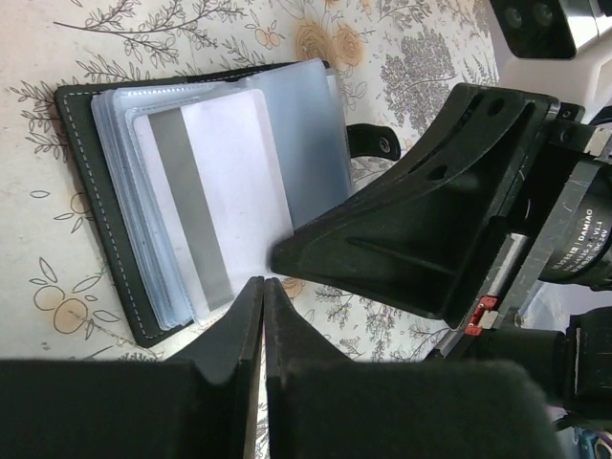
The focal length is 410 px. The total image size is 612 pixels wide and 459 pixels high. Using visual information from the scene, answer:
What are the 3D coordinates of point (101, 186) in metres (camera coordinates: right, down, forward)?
(-0.078, -0.016, 0.151)

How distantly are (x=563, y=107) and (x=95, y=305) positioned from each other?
199 millimetres

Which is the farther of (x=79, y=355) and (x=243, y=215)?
(x=243, y=215)

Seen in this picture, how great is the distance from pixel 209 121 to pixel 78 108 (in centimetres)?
4.9

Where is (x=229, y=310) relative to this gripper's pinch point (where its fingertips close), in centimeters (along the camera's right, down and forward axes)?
(-0.5, 0.1, -4.2)

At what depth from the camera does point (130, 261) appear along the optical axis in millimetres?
157

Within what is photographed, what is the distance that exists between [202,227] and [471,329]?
0.409 ft

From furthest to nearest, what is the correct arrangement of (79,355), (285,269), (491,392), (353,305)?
(353,305), (285,269), (79,355), (491,392)

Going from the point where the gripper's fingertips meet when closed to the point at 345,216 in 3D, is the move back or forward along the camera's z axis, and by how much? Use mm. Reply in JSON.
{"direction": "forward", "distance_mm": 35}

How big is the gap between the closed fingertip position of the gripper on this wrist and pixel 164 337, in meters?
0.054

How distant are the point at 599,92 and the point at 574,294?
1.848 ft

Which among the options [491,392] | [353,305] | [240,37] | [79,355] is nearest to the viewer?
[491,392]

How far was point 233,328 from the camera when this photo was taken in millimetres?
93

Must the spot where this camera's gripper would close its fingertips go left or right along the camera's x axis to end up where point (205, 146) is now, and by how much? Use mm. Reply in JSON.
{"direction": "left", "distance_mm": 27}

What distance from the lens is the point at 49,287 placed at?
138 millimetres

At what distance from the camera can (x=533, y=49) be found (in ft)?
0.627

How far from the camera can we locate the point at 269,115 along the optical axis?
0.190 metres

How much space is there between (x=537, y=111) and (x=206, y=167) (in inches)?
5.11

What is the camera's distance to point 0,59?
13.3 centimetres

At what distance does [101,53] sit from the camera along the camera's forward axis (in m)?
0.161

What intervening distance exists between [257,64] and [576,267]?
186mm

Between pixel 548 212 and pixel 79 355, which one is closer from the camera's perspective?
pixel 79 355

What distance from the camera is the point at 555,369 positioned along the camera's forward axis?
0.341m

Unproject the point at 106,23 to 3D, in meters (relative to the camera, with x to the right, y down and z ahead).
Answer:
(-0.083, -0.086, 0.163)

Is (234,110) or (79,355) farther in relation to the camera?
(234,110)

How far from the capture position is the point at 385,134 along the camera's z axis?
26.8cm

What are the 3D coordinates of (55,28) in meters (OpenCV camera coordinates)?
(-0.095, -0.077, 0.148)
